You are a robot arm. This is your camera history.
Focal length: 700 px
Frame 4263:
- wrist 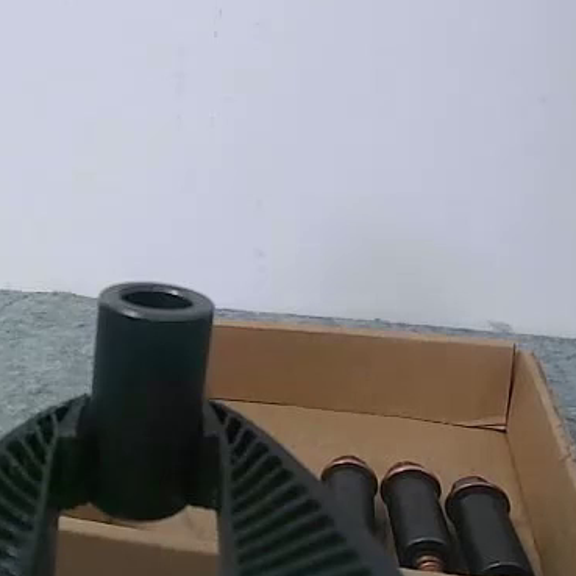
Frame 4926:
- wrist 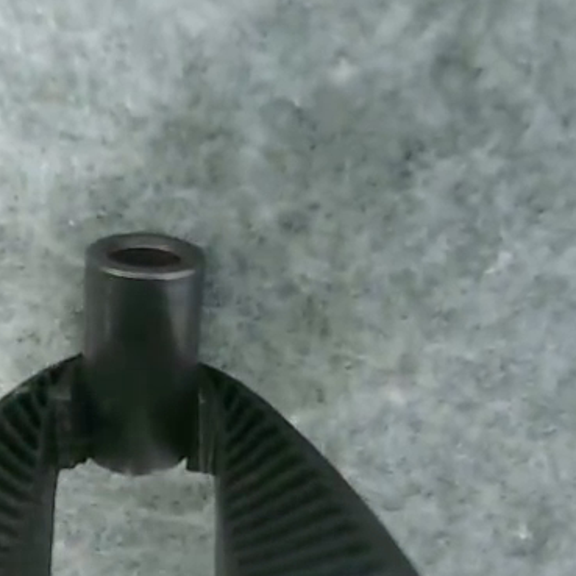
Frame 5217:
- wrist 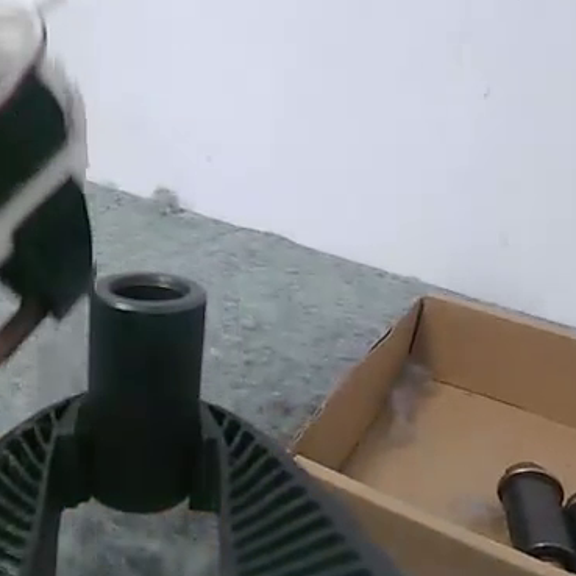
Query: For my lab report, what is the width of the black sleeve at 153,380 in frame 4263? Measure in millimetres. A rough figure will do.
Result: 19 mm
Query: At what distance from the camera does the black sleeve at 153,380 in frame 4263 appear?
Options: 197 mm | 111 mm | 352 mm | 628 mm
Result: 111 mm
